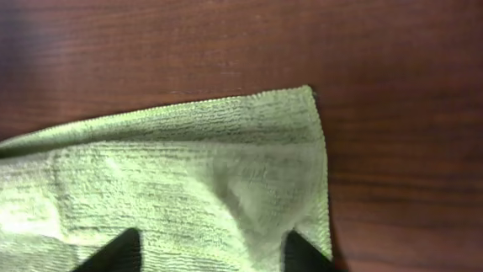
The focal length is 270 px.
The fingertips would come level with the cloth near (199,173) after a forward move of 0.039 m.
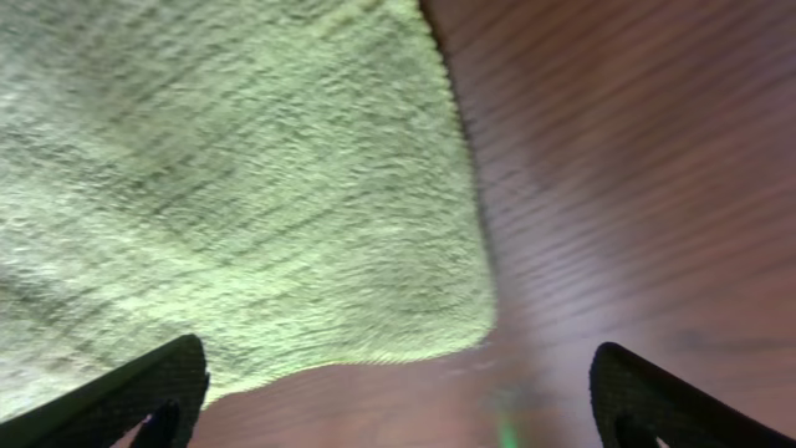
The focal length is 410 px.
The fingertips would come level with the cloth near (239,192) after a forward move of 0.024 m.
